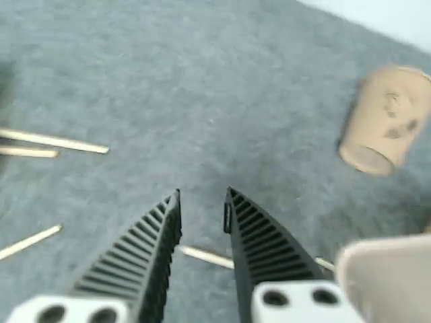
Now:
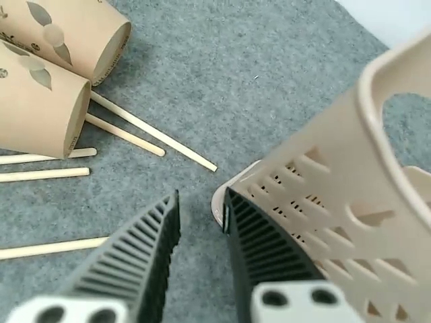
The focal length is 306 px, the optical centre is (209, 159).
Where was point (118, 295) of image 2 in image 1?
on the gripper
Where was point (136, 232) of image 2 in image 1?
on the gripper
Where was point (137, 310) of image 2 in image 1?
on the gripper
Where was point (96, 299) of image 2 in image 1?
on the gripper
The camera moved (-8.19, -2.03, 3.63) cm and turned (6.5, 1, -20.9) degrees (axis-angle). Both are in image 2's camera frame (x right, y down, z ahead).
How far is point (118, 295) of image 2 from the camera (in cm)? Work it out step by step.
In image 1: it moves with the camera, so can't triangulate
Estimated depth ≈ 8.0 cm
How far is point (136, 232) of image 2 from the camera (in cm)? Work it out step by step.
In image 1: it moves with the camera, so can't triangulate
Estimated depth ≈ 10.5 cm
